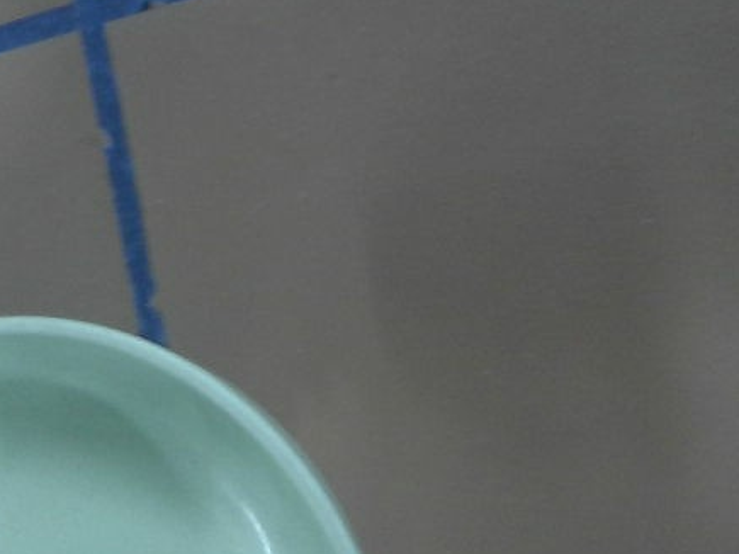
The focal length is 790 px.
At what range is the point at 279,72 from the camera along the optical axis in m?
0.250

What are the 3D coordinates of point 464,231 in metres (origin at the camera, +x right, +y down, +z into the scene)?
(0.029, -0.014, 0.243)

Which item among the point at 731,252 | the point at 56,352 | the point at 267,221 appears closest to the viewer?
the point at 56,352

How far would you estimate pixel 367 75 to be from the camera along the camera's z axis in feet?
0.802

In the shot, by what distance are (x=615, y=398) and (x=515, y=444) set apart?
0.033 metres

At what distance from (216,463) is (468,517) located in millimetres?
94

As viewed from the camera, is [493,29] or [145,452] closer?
[145,452]

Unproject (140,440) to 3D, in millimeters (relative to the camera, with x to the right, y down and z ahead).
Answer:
(-56, 40, 192)

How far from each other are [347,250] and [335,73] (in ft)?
0.185

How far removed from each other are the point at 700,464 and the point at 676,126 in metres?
0.097

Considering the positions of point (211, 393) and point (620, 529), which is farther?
point (620, 529)

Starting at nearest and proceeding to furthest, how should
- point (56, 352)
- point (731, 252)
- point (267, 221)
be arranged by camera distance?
point (56, 352), point (731, 252), point (267, 221)

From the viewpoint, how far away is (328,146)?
0.249 m

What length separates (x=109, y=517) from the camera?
19.3cm

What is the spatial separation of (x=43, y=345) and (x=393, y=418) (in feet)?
0.375

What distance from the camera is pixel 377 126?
0.246 m

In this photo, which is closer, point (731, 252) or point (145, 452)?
point (145, 452)

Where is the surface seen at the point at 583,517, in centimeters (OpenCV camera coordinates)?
(6.4, 7.2, 24.4)

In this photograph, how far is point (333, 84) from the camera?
0.247m

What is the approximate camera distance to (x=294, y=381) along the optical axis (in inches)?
10.19

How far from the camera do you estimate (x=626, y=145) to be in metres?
0.232

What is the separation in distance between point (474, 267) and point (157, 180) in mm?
110

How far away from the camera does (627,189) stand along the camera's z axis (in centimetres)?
23.3
